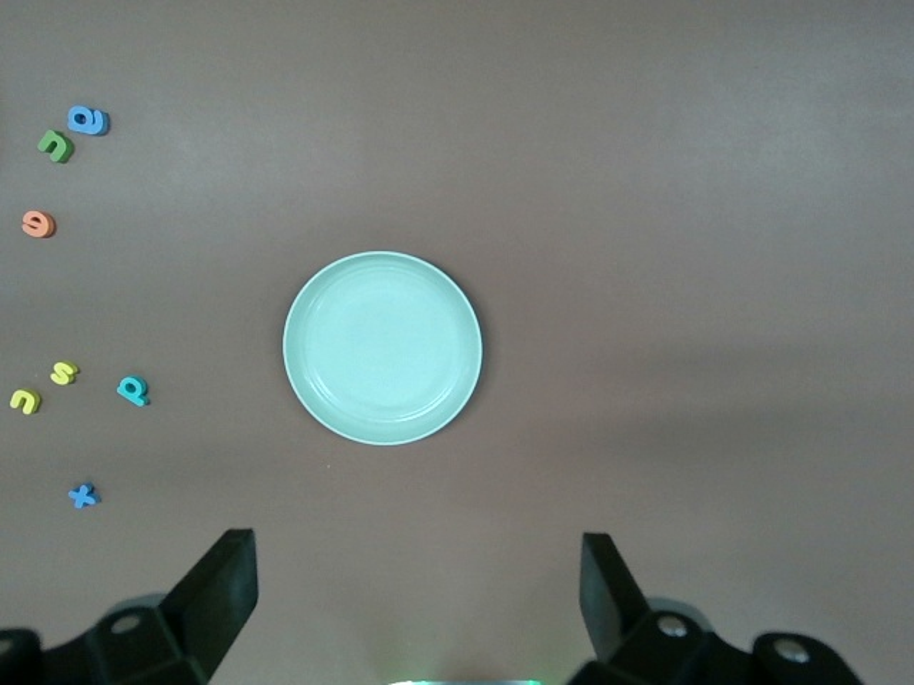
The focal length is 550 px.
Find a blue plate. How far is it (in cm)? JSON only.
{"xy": [382, 338], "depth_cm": 57.3}
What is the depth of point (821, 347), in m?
0.57
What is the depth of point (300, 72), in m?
0.53
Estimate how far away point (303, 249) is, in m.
0.56
